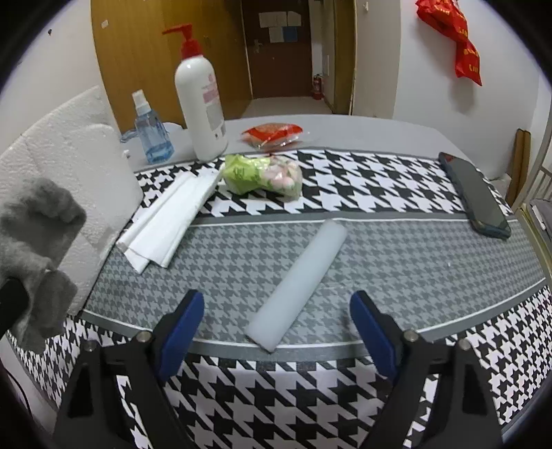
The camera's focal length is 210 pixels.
**Question:** Work out which of the white foam block seen at (275, 317) and the blue spray bottle seen at (154, 136) is closer to the camera. Tell me briefly.
**Answer:** The white foam block is closer.

**Question:** I'd like to know the width of the white foam block seen at (275, 317). Tell me briefly.
**Answer:** It's about 0.8 inches across.

**Question:** Estimate the true distance between the white foam block seen at (275, 317) and the blue spray bottle seen at (154, 136). Tell me briefly.
**Answer:** roughly 12.4 inches

